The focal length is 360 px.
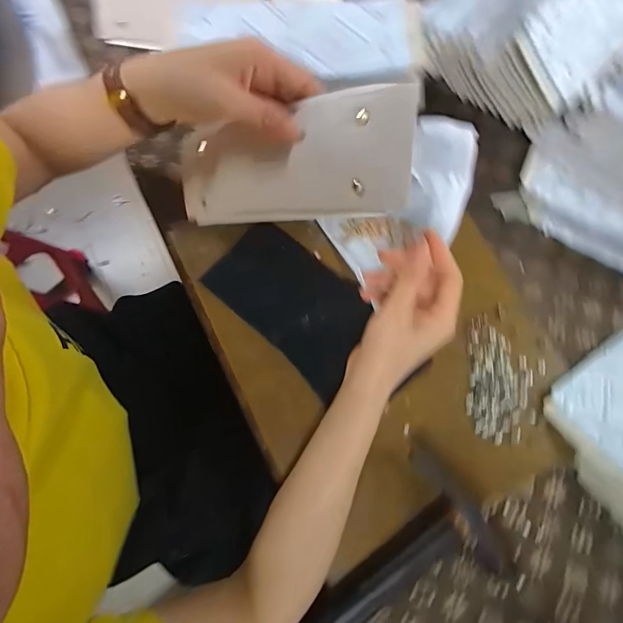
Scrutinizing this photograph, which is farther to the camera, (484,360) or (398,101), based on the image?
(484,360)

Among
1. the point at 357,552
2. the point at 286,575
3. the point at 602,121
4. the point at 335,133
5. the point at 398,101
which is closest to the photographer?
the point at 398,101

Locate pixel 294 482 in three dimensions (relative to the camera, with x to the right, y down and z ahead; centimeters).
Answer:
(-1.5, 15.6, 33.3)

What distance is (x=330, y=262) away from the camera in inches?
16.05

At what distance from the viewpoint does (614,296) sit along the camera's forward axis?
40.8 centimetres

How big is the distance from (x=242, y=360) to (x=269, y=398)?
54 millimetres

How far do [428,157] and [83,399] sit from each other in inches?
16.03

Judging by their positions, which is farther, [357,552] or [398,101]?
[357,552]

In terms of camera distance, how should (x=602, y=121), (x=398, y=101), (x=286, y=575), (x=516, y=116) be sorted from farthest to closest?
(x=516, y=116) > (x=602, y=121) > (x=286, y=575) > (x=398, y=101)

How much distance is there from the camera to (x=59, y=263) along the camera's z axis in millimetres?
1122

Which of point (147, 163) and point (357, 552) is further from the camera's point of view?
point (147, 163)

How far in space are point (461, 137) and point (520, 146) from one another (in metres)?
0.117

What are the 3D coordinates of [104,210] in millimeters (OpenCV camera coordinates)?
(-697, -341, 1228)

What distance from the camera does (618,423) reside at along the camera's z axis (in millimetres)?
354

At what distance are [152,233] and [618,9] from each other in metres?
1.204

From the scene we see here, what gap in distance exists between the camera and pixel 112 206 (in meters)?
1.230

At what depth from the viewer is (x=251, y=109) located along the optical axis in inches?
10.76

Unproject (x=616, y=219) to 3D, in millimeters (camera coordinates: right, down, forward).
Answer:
(317, -95, 378)

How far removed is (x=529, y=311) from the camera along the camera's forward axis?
0.400m

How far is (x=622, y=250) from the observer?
1.214 ft

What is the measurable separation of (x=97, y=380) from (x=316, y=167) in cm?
28.5

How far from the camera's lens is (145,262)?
3.951 ft

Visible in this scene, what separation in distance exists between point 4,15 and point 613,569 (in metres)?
2.686
